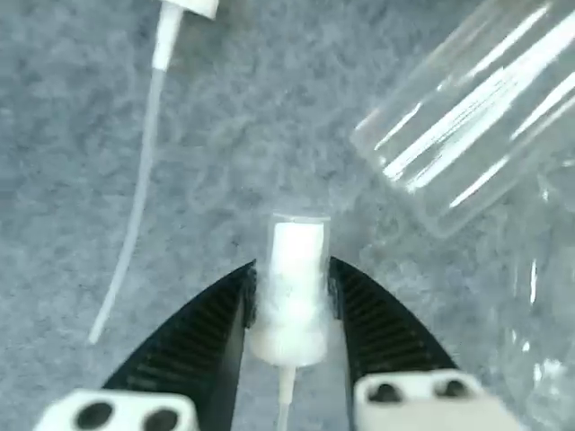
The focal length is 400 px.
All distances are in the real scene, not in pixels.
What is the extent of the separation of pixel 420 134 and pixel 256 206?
0.06m

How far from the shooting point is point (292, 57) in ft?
0.41

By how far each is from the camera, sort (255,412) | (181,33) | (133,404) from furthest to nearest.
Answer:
1. (255,412)
2. (181,33)
3. (133,404)

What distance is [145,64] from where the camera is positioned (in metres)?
0.13

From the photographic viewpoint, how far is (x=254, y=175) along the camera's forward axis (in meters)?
0.14

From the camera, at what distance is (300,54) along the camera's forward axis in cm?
12.5

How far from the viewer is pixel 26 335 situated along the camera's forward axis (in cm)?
17.4

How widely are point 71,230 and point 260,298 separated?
8.0 cm

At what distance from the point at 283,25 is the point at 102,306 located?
0.13 m

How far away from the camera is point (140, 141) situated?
137 mm

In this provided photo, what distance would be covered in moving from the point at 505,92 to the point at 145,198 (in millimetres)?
126

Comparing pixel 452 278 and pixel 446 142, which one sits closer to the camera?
pixel 446 142

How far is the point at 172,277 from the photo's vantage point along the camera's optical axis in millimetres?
160

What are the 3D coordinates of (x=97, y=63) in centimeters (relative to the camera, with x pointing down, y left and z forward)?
(-4.7, 5.9, 12.7)

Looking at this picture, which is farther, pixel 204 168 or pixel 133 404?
pixel 204 168

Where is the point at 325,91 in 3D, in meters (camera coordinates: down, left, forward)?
(-0.040, -0.012, 0.130)

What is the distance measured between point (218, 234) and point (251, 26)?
7.2 centimetres

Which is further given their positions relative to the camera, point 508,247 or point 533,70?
point 508,247

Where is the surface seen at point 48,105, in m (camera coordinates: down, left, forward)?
(-0.036, 0.077, 0.132)

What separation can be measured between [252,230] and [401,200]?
0.182 feet

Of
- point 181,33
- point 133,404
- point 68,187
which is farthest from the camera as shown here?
point 68,187

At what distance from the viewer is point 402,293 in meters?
0.16

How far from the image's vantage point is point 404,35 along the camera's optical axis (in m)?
0.12
